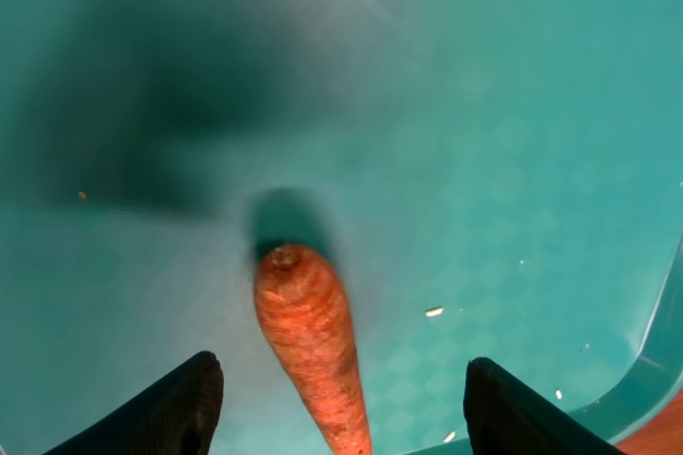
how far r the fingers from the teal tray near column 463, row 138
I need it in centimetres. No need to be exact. About 8 cm from the teal tray near column 463, row 138.
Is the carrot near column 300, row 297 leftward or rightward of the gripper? Left, no doubt.
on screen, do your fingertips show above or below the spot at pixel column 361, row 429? The fingertips appear above the spot at pixel column 361, row 429 in the picture.
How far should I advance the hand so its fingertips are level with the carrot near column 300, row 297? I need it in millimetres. Still 21 mm.
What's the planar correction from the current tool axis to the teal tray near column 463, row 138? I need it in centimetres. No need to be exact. It's 4 cm right and 4 cm up in the gripper's frame.
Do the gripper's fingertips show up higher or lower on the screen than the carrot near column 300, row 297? In the frame, the gripper's fingertips appear lower than the carrot near column 300, row 297.
